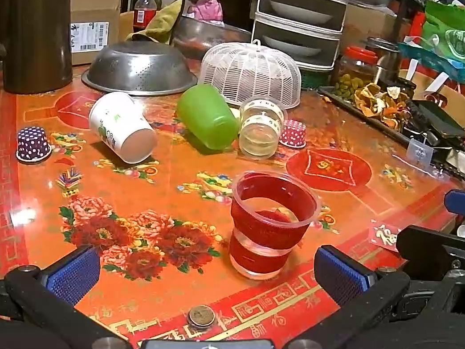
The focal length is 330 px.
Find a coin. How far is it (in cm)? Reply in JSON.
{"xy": [201, 315], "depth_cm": 24.4}
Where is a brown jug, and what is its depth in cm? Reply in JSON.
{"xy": [35, 28], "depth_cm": 53.4}
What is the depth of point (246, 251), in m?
0.274
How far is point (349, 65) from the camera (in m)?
0.720
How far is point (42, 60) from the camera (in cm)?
57.3
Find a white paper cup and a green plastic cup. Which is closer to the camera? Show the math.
White paper cup: pixel (122, 133), depth ~ 38.8 cm
Green plastic cup: pixel (207, 121), depth ~ 44.7 cm
Compare the depths: 38.8 < 44.7
Answer: white paper cup
